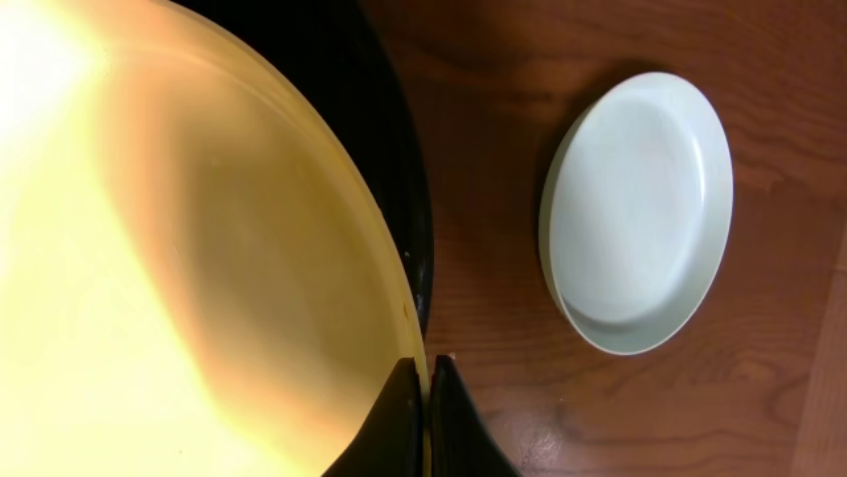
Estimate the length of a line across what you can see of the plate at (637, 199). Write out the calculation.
Actual size ≈ 18.6 cm
Opposite edges: (612, 353), (658, 73)
Size in pixels = √((658 − 612)² + (353 − 73)²) = 284 px
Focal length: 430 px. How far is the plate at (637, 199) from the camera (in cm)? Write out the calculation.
Depth = focal length × actual size ÷ size in pixels = 430 × 18.6 ÷ 284 = 28.2 cm
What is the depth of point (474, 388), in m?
0.259
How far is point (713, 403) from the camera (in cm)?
39.0
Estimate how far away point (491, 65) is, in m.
0.233
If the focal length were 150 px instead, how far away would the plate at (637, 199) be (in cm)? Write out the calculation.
Depth = focal length × actual size ÷ size in pixels = 150 × 18.6 ÷ 284 = 9.8 cm
